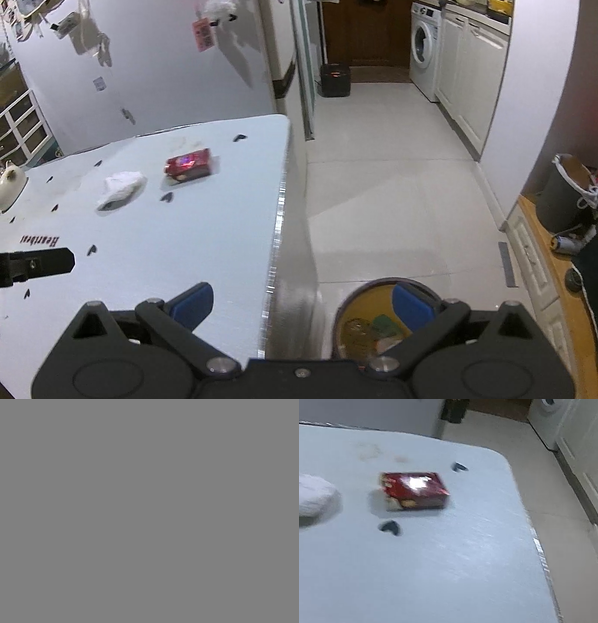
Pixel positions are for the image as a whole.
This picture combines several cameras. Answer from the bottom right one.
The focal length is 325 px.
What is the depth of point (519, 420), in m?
2.695
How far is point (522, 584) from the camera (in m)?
0.407
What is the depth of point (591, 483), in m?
1.894
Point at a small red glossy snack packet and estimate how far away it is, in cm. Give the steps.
Pixel: (414, 491)
Endpoints: (382, 491), (448, 491)
Size in pixels = 448 − 382 = 66 px
True size ≈ 9.2 cm
Distance from the camera = focal length × true size ÷ size in pixels = 325 × 9.2 ÷ 66 = 45.3 cm
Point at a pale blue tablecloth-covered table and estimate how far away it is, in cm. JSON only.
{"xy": [420, 582], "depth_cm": 36.8}
